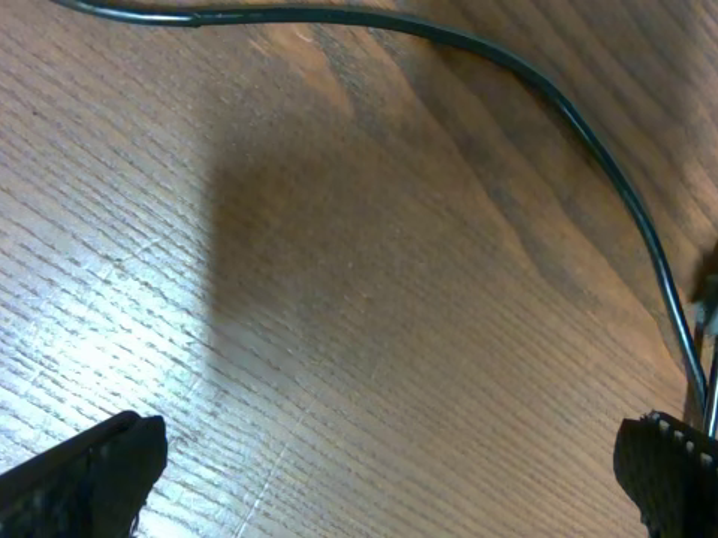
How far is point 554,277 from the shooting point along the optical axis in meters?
0.16

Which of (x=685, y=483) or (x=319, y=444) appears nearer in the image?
(x=685, y=483)

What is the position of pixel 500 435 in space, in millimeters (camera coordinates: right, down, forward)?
(51, 60, 170)

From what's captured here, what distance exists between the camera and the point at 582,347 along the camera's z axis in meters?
0.17

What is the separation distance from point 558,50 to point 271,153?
95 mm

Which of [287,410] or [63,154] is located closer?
[63,154]

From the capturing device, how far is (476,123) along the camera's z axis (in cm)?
14.9

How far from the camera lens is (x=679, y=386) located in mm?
177

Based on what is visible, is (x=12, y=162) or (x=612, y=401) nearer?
(x=12, y=162)

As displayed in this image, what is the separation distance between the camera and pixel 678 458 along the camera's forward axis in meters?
0.08

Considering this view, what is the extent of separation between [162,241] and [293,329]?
46 mm

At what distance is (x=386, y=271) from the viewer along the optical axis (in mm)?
154

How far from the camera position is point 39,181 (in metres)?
0.14

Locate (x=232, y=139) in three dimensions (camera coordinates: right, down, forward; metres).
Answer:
(-0.036, -0.037, 0.141)

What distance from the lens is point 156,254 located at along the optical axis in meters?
0.14

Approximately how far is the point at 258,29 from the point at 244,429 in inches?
4.71

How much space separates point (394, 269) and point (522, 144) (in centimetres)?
5.8

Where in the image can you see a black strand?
(573, 112)
